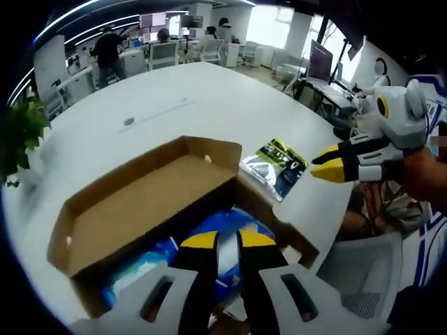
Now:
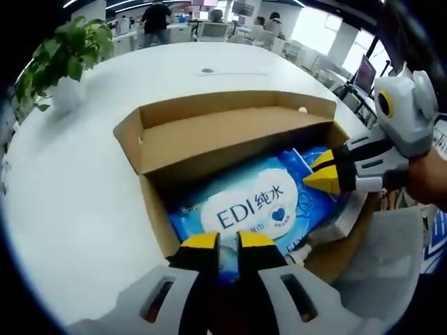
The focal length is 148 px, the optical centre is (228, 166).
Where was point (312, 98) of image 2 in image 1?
[215, 141]
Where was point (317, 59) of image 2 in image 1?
[274, 55]
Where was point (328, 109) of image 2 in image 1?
[231, 157]
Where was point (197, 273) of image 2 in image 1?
on the gripper
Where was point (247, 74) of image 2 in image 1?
[172, 110]
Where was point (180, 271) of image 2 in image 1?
on the gripper
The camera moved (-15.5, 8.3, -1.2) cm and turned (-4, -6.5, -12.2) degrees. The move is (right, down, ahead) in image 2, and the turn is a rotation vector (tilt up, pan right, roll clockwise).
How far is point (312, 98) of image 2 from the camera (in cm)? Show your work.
Same point in image 1: (215, 141)
Lens distortion: too large to triangulate
Estimated depth ≈ 24.0 cm
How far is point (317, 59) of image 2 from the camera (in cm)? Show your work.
Same point in image 1: (274, 55)
Lens distortion: too large to triangulate
Estimated depth ≈ 303.3 cm
